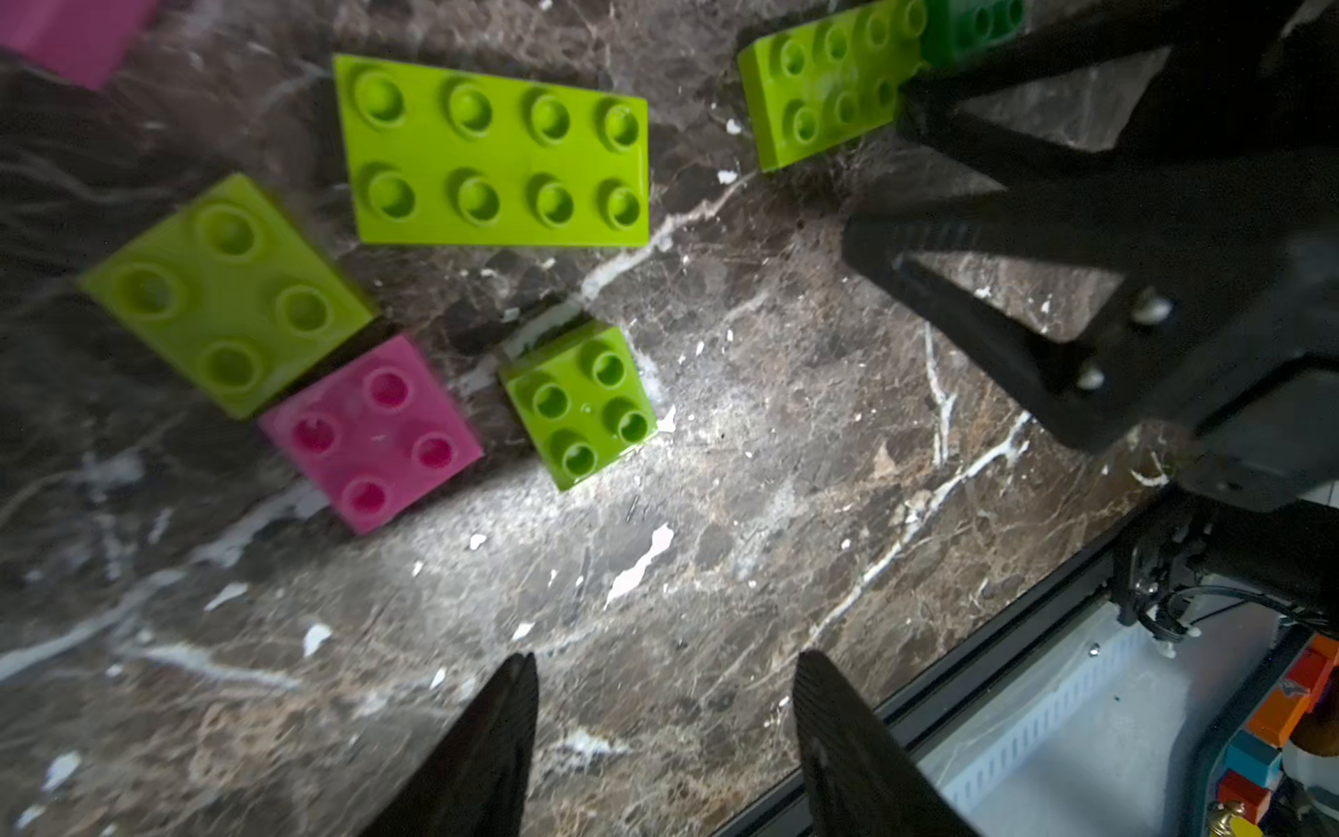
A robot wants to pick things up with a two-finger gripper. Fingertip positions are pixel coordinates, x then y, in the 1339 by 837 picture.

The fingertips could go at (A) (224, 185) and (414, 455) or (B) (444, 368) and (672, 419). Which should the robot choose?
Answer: B

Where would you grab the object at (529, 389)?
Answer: [[486, 448], [654, 349]]

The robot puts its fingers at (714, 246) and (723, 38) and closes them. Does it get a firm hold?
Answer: No

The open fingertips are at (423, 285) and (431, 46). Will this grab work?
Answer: Yes

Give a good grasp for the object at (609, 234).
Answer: [[501, 41], [520, 298]]

